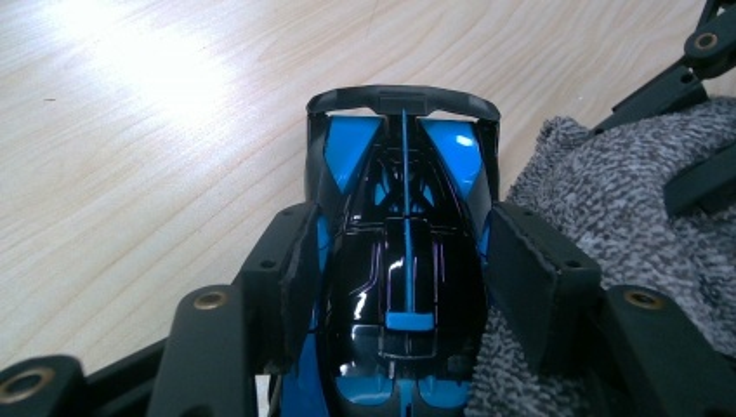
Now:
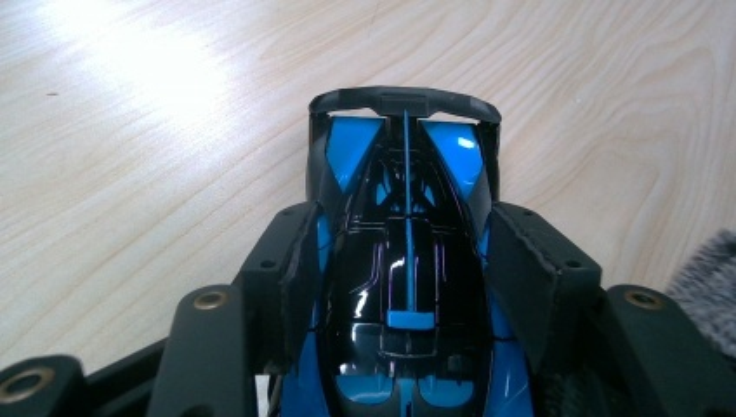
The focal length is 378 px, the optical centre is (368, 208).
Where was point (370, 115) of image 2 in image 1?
[368, 114]
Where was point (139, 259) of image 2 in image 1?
[138, 267]
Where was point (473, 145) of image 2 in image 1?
[472, 143]
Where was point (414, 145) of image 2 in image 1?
[412, 144]
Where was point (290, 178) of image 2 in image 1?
[290, 181]
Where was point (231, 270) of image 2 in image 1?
[231, 275]
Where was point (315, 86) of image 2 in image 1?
[313, 86]
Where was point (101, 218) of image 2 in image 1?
[100, 225]
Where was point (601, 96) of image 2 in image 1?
[604, 93]
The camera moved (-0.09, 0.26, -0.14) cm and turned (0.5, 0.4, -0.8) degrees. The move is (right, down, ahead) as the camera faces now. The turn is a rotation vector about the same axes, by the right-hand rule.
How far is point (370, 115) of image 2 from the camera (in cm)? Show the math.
In image 1: (368, 114)
Lens distortion: small
With the camera's turn undone = (368, 114) rotated by (-0.5, -0.4, 0.8) degrees = (367, 117)
Disparity in x = 367 − 370 = -3 px, too small to triangulate
Depth ≈ 12.7 cm
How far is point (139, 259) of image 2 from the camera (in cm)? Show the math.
In image 1: (138, 267)
Lens distortion: small
With the camera's turn undone = (138, 267) rotated by (-0.5, -0.4, 0.8) degrees = (133, 267)
Disparity in y = 267 − 259 = 8 px, too small to triangulate
Depth ≈ 13.3 cm
